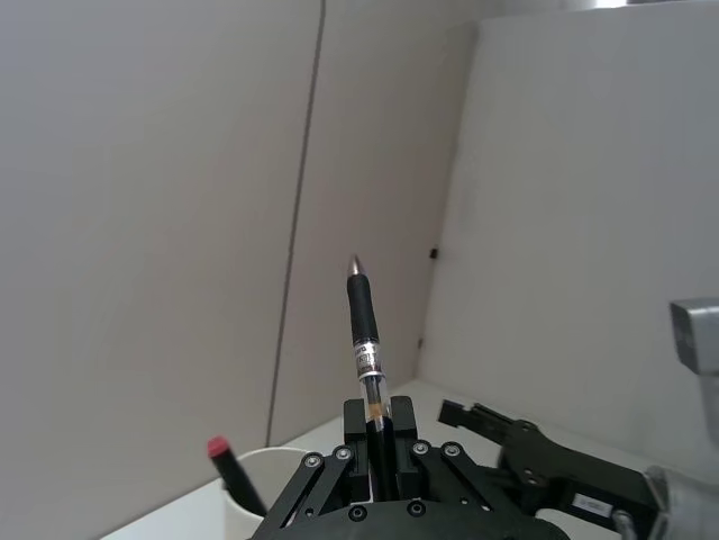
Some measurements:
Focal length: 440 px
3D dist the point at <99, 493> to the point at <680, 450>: 30.5 in.
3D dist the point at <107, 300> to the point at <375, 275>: 16.1 in.
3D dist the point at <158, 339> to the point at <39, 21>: 9.7 in.
